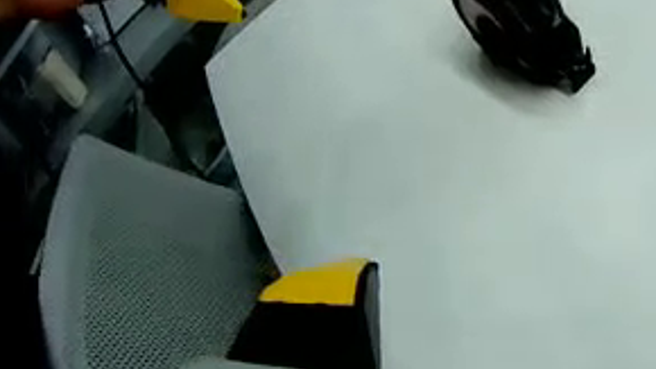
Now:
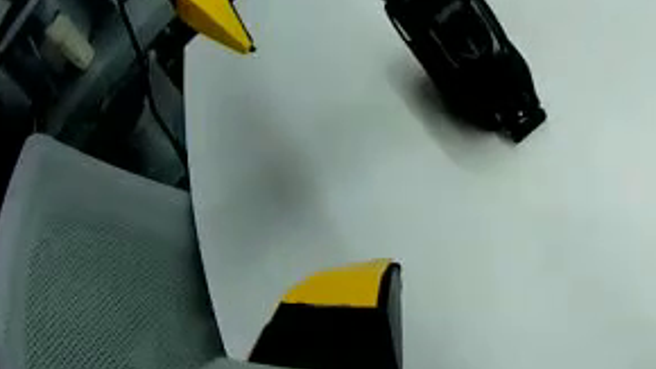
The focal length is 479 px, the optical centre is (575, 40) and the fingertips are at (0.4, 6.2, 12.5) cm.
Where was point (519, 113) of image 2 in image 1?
[574, 68]
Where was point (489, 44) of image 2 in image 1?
[552, 13]
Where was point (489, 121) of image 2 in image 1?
[550, 76]
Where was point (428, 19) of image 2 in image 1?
out of view
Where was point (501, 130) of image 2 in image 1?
[560, 82]
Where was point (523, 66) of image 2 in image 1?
[576, 32]
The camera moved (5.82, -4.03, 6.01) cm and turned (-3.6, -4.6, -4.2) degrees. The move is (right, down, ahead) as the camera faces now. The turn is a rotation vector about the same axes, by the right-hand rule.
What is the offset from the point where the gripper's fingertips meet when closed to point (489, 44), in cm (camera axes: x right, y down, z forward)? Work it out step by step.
Same point in image 1: (552, 13)
Lens distortion: small
With the camera's turn undone = (552, 13) rotated by (3.6, 4.6, 4.2) degrees = (594, -18)
Disparity in x = 594 - 489 = 105 px
Pixels from centre = 594 - 575 = 19 px
Depth = (focal length · move right - pixels from centre · move ahead) / disparity = (479 · 5.82 - 19 · 6.01) / 105 = (2787.78 - 114.19) / 105 = 2673.59 / 105 = 25.5 cm
Right of the camera = (x - centre x) · depth / focal length = (489 - 575) · 25.5 / 479 = -4.6 cm
Down from the camera = (y - centre y) · depth / focal length = (44 - 40) · 25.5 / 479 = 0.2 cm
Offset = (right, down, depth) - fingertips = (-4.6, 0.2, 25.5) - (0.4, 6.2, 12.5) = (-5.0, -6.0, 13.0) cm
Between the fingers? no
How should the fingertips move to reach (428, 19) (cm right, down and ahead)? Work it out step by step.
Same point in image 1: out of view, so can't triangulate
Depth ≈ 24.3 cm
Right of the camera ≈ -7.7 cm
Down from the camera ≈ -1.1 cm
Offset = (right, down, depth) - fingertips = (-7.7, -1.1, 24.3) - (0.4, 6.2, 12.5) = (-8.1, -7.3, 11.8) cm
Between the fingers? no
